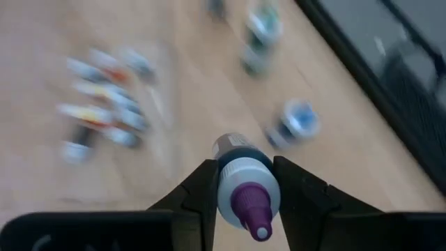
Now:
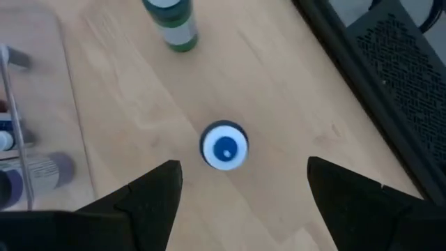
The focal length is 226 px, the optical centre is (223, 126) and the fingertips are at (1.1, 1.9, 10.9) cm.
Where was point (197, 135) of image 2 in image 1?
[262, 131]
